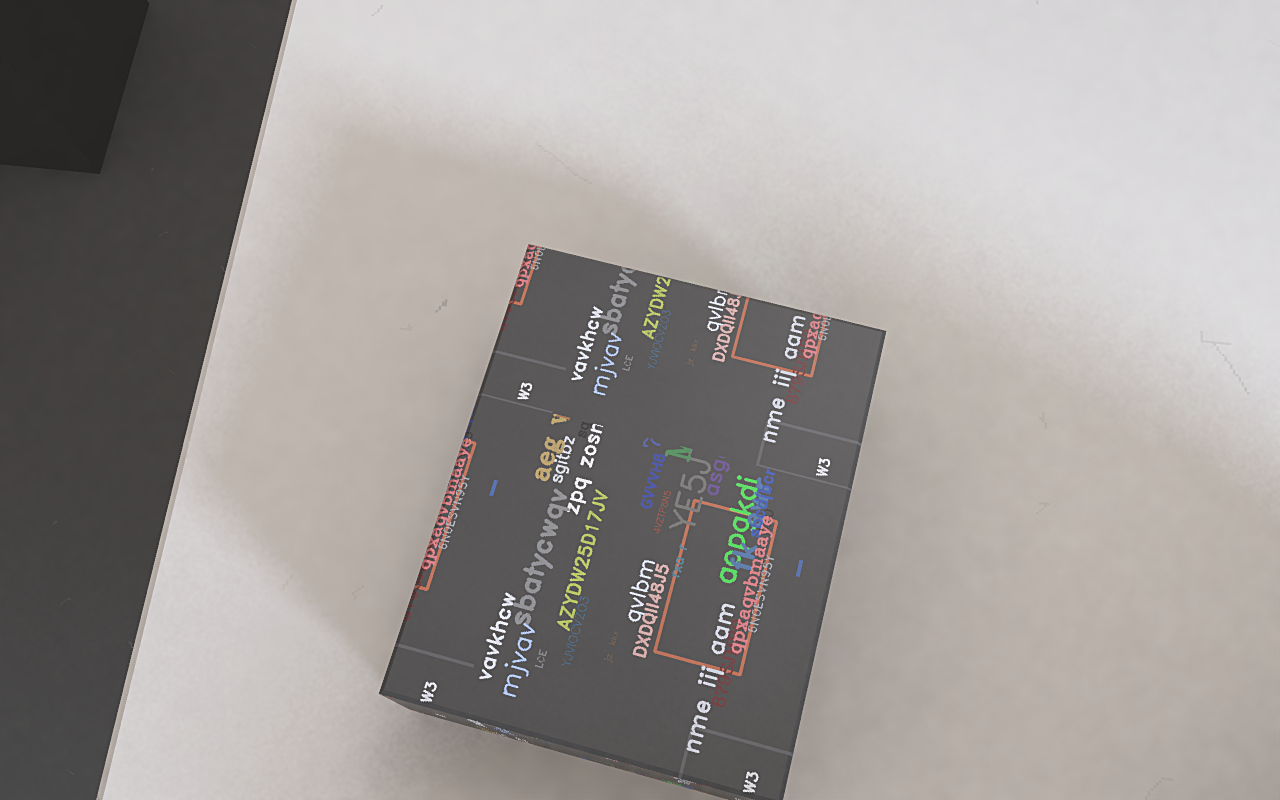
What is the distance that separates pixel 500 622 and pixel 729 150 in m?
0.12

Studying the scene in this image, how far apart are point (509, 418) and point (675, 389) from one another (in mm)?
29

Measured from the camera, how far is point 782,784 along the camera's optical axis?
19.3 cm

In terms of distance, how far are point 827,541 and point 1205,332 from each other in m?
0.10

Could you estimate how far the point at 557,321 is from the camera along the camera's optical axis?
0.718ft

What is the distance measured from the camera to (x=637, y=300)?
220 mm

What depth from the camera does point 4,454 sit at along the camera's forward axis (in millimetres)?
1235

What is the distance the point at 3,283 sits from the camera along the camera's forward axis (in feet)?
4.26

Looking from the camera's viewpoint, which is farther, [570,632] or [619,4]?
[619,4]

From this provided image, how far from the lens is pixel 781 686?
0.20m

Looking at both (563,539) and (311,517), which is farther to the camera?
(311,517)

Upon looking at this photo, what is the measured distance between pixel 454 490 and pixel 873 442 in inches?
3.36

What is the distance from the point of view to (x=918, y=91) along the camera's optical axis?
269mm

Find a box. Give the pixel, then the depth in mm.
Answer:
[642, 526], 206 mm

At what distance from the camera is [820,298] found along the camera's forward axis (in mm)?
253

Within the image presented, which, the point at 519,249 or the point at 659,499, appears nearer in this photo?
the point at 659,499

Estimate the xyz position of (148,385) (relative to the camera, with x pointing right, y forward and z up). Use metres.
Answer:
(-0.504, 1.258, 0.015)

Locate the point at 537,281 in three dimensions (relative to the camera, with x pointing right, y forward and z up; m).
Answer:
(-0.018, 0.221, 0.021)
